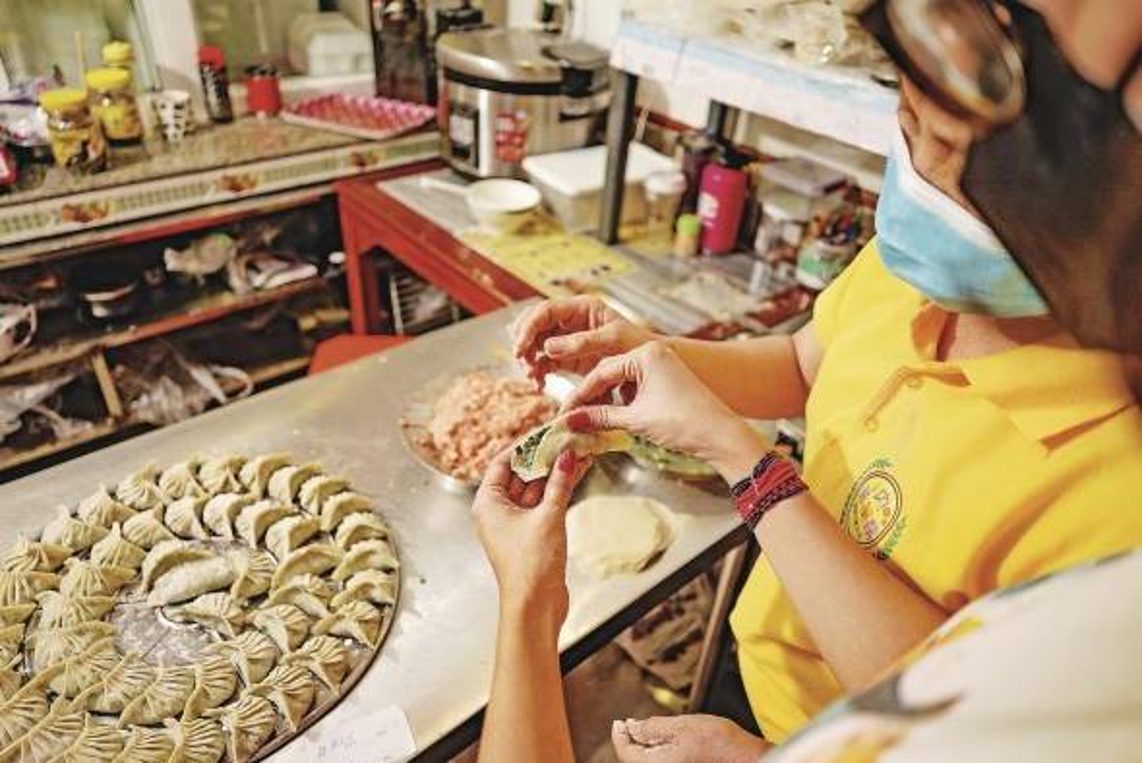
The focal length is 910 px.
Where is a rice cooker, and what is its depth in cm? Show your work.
Pixel: (517, 97)
Endpoints: (440, 113), (608, 78)
Apparent size = √((608 − 440)² + (113 − 78)²) = 172 px
Real size ≈ 30.0 cm
Depth = focal length × real size ÷ apparent size = 910 × 30.0 ÷ 172 = 158.7 cm
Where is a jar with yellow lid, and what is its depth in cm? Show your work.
Pixel: (74, 130)
Endpoints: (55, 90), (91, 171)
Apparent size = √((91 − 55)² + (171 − 90)²) = 89 px
Real size ≈ 14.5 cm
Depth = focal length × real size ÷ apparent size = 910 × 14.5 ÷ 89 = 148.3 cm
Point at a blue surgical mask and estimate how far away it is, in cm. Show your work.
Pixel: (947, 246)
Endpoints: (885, 186), (1028, 316)
Apparent size = √((1028 − 885)² + (316 − 186)²) = 193 px
Real size ≈ 13.4 cm
Depth = focal length × real size ÷ apparent size = 910 × 13.4 ÷ 193 = 63.2 cm
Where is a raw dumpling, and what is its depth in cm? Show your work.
Pixel: (192, 581)
Endpoints: (148, 597), (233, 566)
Apparent size = √((233 − 148)² + (597 − 566)²) = 90 px
Real size ≈ 8.6 cm
Depth = focal length × real size ÷ apparent size = 910 × 8.6 ÷ 90 = 87.0 cm
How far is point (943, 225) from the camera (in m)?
0.624
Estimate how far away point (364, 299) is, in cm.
182.3
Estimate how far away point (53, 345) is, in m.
1.608
